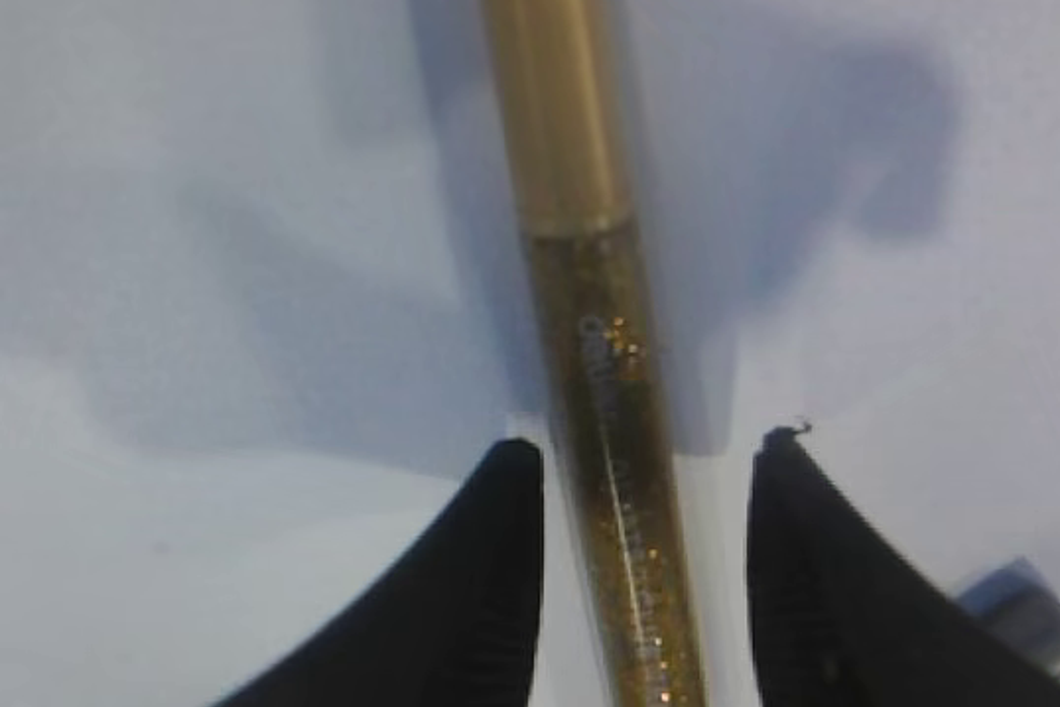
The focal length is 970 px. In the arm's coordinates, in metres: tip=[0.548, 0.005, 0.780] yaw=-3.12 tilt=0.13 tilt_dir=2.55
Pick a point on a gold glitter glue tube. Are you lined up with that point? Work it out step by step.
Gold glitter glue tube: at (590, 345)
Going straight down, the gripper lands at: (647, 496)
Gap right in the picture: about -0.008 m
Gap up in the picture: about 0.022 m
Picture right, in the arm's axes = (cos(yaw), sin(yaw)) = (cos(-3.12), sin(-3.12)) = (-1.000, -0.022)
Picture up, in the arm's axes = (-sin(yaw), cos(yaw)) = (0.022, -1.000)
Move = gap right * picture right + gap up * picture up = -0.008 * (-1.000, -0.022) + 0.022 * (0.022, -1.000) = (0.008, -0.022) m
New position = tip + move = (0.548, 0.005) + (0.008, -0.022) = (0.556, -0.017) m
Distance to move = sqrt(0.008^2 + (-0.022)^2) = 0.023 m
Lined up (within 0.02 m)? 0.023 >= 0.02, so no
